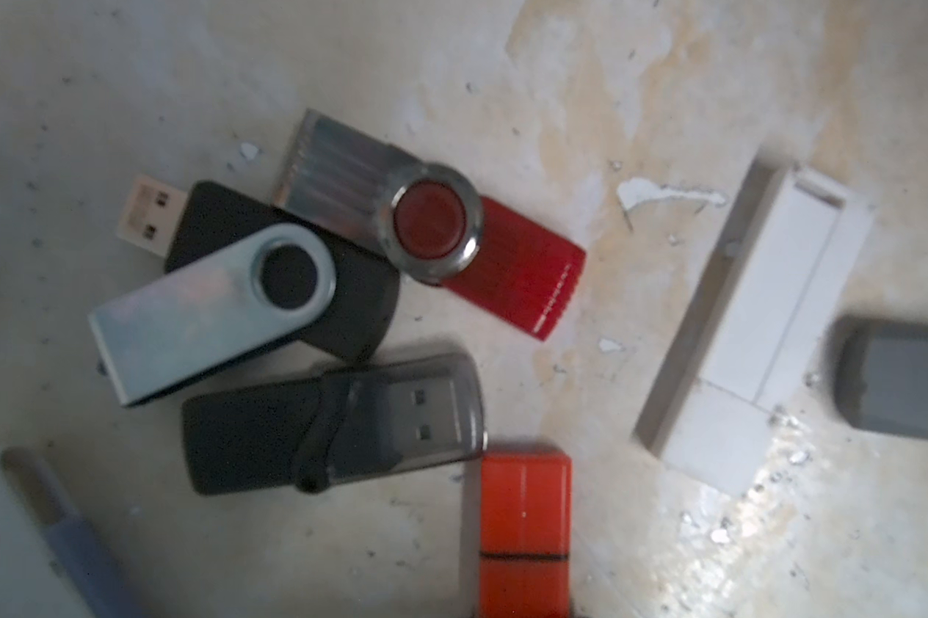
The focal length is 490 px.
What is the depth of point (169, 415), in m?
0.090
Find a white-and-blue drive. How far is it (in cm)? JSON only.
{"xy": [55, 609], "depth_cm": 8.8}
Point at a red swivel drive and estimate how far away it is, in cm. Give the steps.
Location: (495, 264)
Edges: (289, 151), (572, 292)
Apparent size = √((572 - 289)² + (292 - 151)²) = 316 px
Real size ≈ 5.3 cm
Depth = focal length · real size / apparent size = 490 · 5.3 / 316 = 8.2 cm
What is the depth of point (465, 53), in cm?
8.7
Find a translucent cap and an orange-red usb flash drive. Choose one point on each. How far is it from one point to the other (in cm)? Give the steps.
Translucent cap: at (338, 426), depth ≈ 8.2 cm
Orange-red usb flash drive: at (525, 525), depth ≈ 8.6 cm
Gap in the image plane ≈ 3.5 cm
Depth gap = 8.6 - 8.2 = 0.4 cm
Distance = √(gap in the image plane² + depth gap²) = √(3.5² + 0.4²) = 3.5 cm
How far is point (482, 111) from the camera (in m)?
0.087
